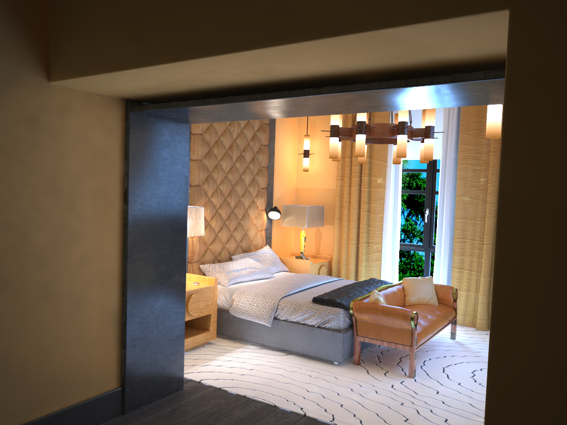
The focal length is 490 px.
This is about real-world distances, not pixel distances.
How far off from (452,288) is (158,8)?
14.4 ft

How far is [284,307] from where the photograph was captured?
4862 millimetres

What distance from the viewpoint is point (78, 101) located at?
3.05m

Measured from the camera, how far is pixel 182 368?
154 inches

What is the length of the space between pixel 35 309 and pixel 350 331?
2.75 meters

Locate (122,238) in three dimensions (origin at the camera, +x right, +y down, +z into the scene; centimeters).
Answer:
(-112, 11, 339)

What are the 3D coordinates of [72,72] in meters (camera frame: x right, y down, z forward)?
(-1.18, -0.84, 2.76)

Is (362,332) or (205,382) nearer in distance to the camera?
(205,382)

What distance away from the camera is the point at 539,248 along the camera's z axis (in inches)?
59.9

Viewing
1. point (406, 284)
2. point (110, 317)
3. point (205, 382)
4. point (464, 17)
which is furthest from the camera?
point (406, 284)

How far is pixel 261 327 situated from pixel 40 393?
2383 millimetres

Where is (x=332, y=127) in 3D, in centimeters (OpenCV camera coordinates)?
(47, -92, 470)

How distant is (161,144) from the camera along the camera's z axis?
3.59 m

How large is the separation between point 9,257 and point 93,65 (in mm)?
1167

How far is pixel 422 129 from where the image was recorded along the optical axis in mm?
4602

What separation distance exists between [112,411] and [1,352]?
95 cm

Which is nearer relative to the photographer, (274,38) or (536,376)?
(536,376)

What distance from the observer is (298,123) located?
7.54 meters

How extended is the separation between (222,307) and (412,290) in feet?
6.95

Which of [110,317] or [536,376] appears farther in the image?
[110,317]

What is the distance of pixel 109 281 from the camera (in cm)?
333

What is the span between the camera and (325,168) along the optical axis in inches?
288

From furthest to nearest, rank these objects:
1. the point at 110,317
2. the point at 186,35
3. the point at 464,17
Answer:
the point at 110,317 → the point at 186,35 → the point at 464,17
